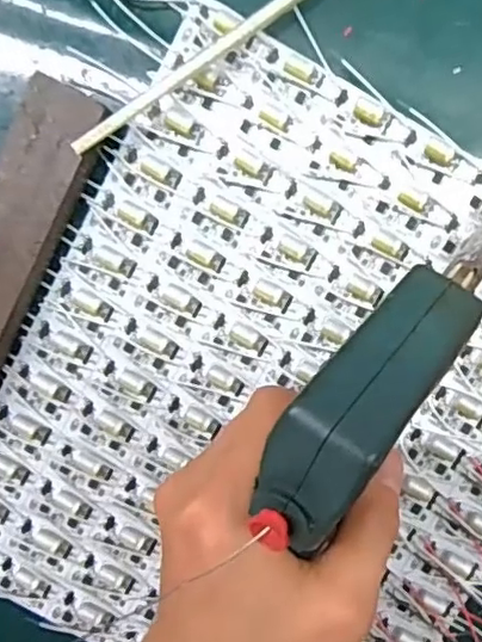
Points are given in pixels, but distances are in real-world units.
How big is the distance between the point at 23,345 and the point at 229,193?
0.396ft

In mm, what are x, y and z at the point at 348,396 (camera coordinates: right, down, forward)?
(28, 20, 173)

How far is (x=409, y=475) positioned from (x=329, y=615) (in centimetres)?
11.8

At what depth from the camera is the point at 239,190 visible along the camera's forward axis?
313mm

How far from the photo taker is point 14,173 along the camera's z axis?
0.313 metres

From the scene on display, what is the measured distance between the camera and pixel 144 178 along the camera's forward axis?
318 millimetres

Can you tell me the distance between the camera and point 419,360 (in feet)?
0.610

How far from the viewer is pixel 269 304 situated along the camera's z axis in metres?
0.314

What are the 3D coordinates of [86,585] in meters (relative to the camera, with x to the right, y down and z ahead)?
(-0.076, 0.132, 0.337)

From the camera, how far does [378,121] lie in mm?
298

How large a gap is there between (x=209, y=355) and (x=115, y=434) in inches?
2.32

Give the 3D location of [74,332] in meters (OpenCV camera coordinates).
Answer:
(-0.076, 0.007, 0.329)

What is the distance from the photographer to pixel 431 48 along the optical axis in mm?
300

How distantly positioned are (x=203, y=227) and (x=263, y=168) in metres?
0.037

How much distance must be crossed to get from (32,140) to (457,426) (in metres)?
0.227

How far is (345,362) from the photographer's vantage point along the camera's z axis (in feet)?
0.591

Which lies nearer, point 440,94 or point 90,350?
point 440,94

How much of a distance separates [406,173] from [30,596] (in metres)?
0.273

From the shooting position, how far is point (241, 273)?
12.53 inches
